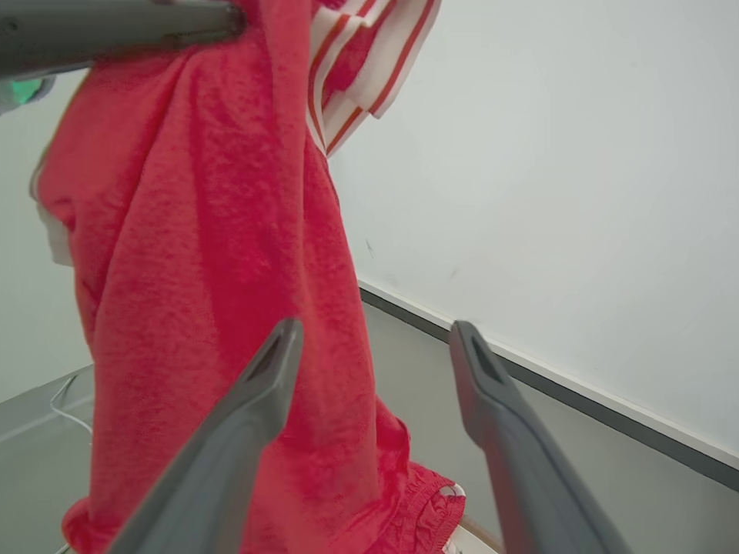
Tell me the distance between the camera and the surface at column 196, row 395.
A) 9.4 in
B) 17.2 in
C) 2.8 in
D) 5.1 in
D
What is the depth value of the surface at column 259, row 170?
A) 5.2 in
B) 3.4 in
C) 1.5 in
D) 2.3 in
A
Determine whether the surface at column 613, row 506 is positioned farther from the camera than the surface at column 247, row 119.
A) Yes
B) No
A
